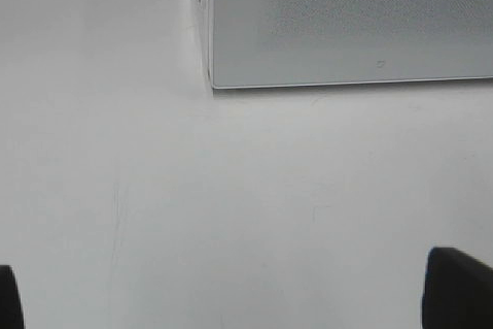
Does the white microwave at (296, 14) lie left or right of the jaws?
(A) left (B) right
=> B
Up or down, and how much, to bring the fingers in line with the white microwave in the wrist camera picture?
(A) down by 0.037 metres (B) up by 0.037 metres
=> B
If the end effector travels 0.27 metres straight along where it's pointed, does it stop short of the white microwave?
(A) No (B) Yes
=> B
